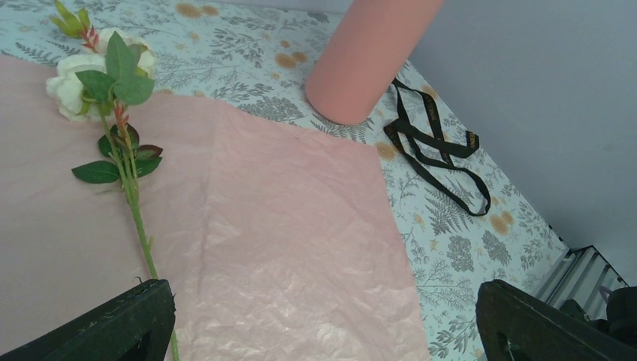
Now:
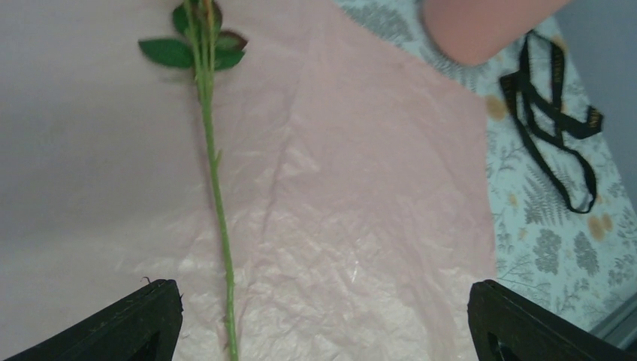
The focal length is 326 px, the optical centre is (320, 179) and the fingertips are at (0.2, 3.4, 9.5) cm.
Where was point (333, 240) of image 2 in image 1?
[262, 287]
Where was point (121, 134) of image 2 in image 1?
[64, 243]
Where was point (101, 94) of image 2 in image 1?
[43, 216]
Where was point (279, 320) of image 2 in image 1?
out of view
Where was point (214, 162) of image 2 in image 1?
[146, 247]
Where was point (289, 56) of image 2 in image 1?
[199, 152]
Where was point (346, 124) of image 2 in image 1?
[257, 193]
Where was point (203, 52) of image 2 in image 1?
[125, 165]
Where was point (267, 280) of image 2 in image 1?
[209, 333]
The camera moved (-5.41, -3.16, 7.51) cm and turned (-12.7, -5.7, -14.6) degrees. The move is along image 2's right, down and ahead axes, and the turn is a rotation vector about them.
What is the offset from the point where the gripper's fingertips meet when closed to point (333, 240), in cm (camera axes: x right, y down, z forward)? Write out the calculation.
Same point in image 1: (262, 287)
Lens distortion: small
With the camera's turn undone = (262, 287) rotated by (12.7, 5.7, 14.6) degrees = (282, 198)
Disparity in x = 282 − 333 = -51 px
Pixels from centre = 282 − 320 = -38 px
Depth = (focal length × move right − pixels from centre × move ahead) ÷ disparity = (326 × (-5.41) − (-38) × 7.51) ÷ (-51) = (-1763.66 − (-285.38)) ÷ (-51) = -1478.28 ÷ (-51) = 29.0 cm
Right of the camera = (x − centre x) × depth ÷ focal length = (333 − 320) × 29.0 ÷ 326 = 1.2 cm
Down from the camera = (y − centre y) × depth ÷ focal length = (240 − 179) × 29.0 ÷ 326 = 5.4 cm
Offset = (right, down, depth) − fingertips = (1.2, 5.4, 29.0) − (0.2, 3.4, 9.5) = (1.0, 2.0, 19.5) cm
Between the fingers? no
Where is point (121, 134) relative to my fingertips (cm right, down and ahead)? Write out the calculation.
Same point in image 1: (64, 243)
Lens distortion: small
With the camera's turn undone = (64, 243) rotated by (12.7, 5.7, 14.6) degrees = (114, 111)
Disparity in y = 111 − 134 = -23 px
Pixels from centre = 111 − 179 = -68 px
Depth = (focal length × move down − pixels from centre × move ahead) ÷ disparity = (326 × (-3.16) − (-68) × 7.51) ÷ (-23) = (-1030.16 − (-510.68)) ÷ (-23) = -519.48 ÷ (-23) = 22.6 cm
Right of the camera = (x − centre x) × depth ÷ focal length = (121 − 320) × 22.6 ÷ 326 = -13.8 cm
Down from the camera = (y − centre y) × depth ÷ focal length = (134 − 179) × 22.6 ÷ 326 = -3.1 cm
Offset = (right, down, depth) − fingertips = (-13.8, -3.1, 22.6) − (0.2, 3.4, 9.5) = (-14.0, -6.5, 13.1) cm
Between the fingers? no
